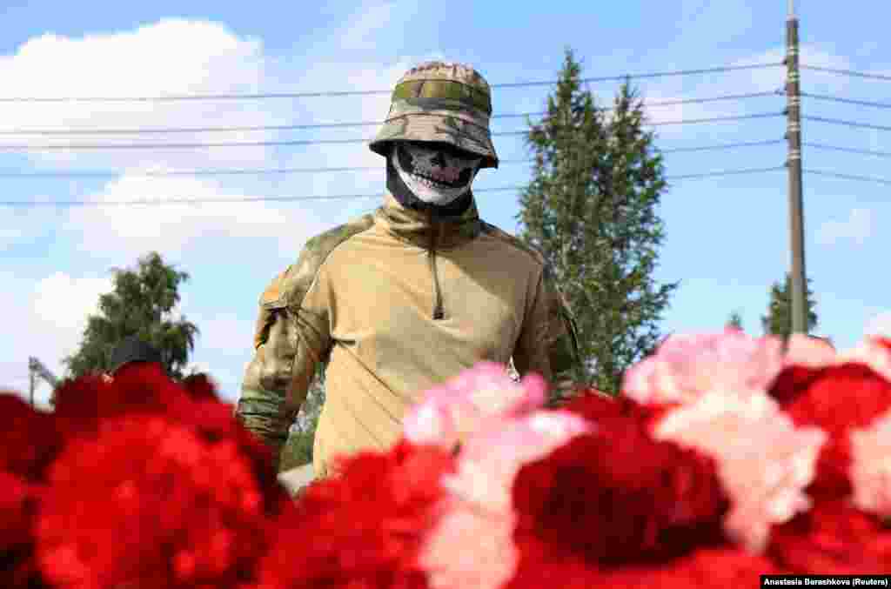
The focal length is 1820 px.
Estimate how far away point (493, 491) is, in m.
1.989
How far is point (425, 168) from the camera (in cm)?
355.6
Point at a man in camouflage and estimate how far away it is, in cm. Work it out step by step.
Position in the image: (405, 286)
Edge pixels: (316, 471), (486, 83)
Size in pixels = √((486 - 316)² + (471 - 83)²) = 424 px
Real size ≈ 82.4 cm
Distance from the camera = focal length × real size / size in pixels = 1820 × 82.4 / 424 = 353.7 cm
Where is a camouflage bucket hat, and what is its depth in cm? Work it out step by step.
Position in the image: (440, 110)
Edge pixels: (391, 108), (491, 113)
Size in pixels = √((491 - 391)² + (113 - 108)²) = 100 px
Real size ≈ 19.9 cm
Distance from the camera = focal length × real size / size in pixels = 1820 × 19.9 / 100 = 362.2 cm
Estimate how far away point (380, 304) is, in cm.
346.6
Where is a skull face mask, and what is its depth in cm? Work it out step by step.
Position in the image: (435, 170)
Edge pixels: (391, 159), (472, 180)
Size in pixels = √((472 - 391)² + (180 - 159)²) = 84 px
Real size ≈ 16.5 cm
Distance from the camera = focal length × real size / size in pixels = 1820 × 16.5 / 84 = 357.5 cm
